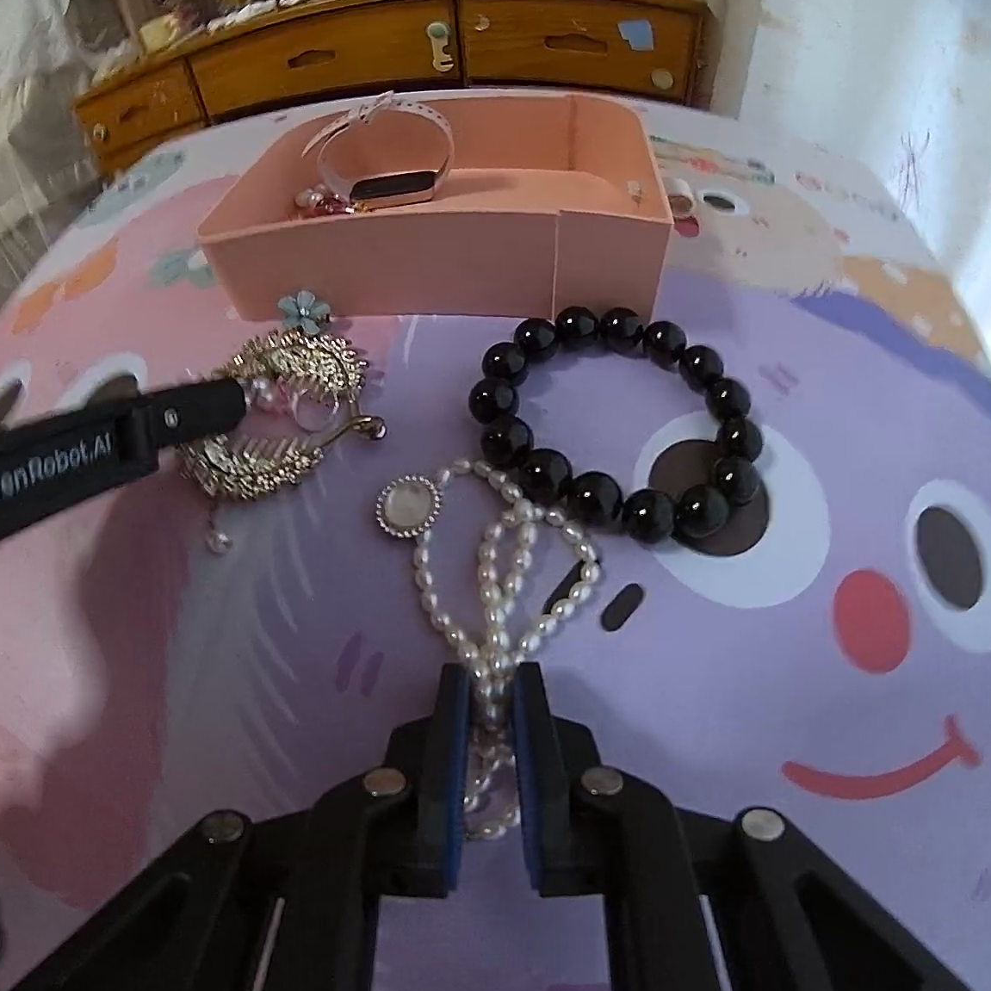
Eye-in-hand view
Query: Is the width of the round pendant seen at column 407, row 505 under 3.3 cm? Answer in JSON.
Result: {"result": true}
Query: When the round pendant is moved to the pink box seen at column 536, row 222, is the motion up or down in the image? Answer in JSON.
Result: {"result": "up"}
